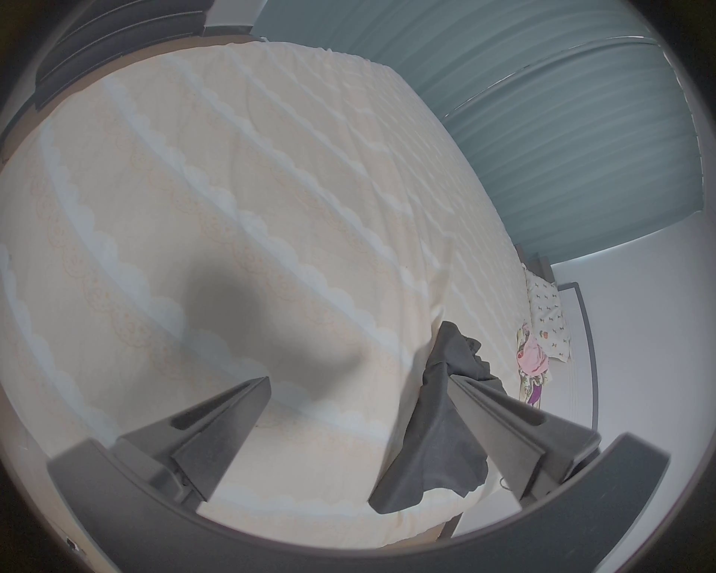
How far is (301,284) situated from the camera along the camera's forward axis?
13.6cm

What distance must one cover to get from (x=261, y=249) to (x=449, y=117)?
1532mm

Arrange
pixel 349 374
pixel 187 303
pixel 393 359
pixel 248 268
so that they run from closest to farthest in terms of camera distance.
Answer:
1. pixel 187 303
2. pixel 248 268
3. pixel 349 374
4. pixel 393 359

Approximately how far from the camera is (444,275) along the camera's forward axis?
26.7cm

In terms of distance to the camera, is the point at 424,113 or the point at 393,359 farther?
the point at 424,113

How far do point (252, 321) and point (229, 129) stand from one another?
166 millimetres

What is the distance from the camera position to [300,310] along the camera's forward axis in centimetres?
13.1

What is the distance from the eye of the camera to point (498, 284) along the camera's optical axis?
528 mm

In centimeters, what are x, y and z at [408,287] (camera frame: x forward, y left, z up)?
(20.8, -5.7, -0.1)

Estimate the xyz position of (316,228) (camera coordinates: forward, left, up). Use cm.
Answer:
(15.5, 3.3, 4.8)

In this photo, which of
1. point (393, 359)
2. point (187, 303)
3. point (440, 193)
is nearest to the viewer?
point (187, 303)

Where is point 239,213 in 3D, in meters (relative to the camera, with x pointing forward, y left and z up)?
(0.117, 0.081, 0.051)

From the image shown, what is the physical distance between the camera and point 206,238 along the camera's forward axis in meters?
0.101

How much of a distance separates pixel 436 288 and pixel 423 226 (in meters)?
0.092

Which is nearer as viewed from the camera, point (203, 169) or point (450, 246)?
point (203, 169)

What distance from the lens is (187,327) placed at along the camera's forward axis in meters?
0.085

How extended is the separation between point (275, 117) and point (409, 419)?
0.338m

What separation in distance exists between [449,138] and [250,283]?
1.122 metres

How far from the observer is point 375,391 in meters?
0.153

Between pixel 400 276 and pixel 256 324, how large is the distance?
0.148 m

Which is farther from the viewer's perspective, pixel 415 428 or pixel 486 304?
pixel 486 304

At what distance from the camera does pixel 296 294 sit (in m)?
0.131

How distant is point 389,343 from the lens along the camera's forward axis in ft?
0.574
